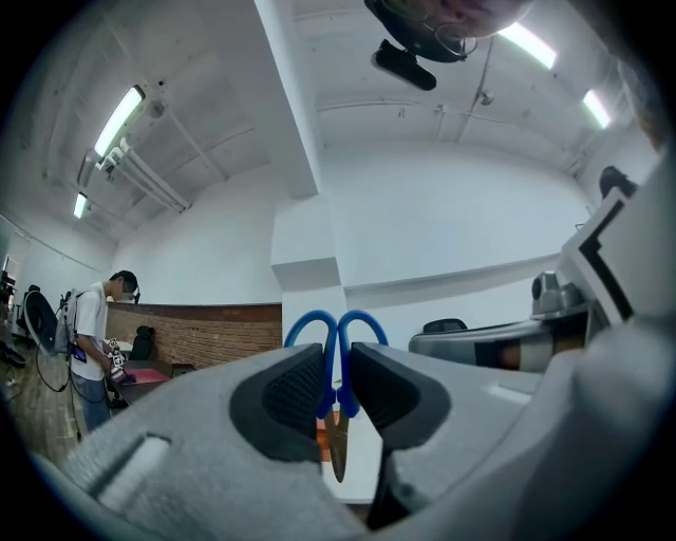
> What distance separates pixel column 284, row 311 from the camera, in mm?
Somewhere near 989 mm.
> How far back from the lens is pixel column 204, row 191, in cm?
The camera is 184.8 cm from pixel column 204, row 191.
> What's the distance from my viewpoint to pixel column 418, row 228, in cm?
107.4 cm, roughly.
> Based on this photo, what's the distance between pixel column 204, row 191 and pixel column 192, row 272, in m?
They're about 1.391 m apart.
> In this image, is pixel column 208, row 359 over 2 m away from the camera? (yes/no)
no
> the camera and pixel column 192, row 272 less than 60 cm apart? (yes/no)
no
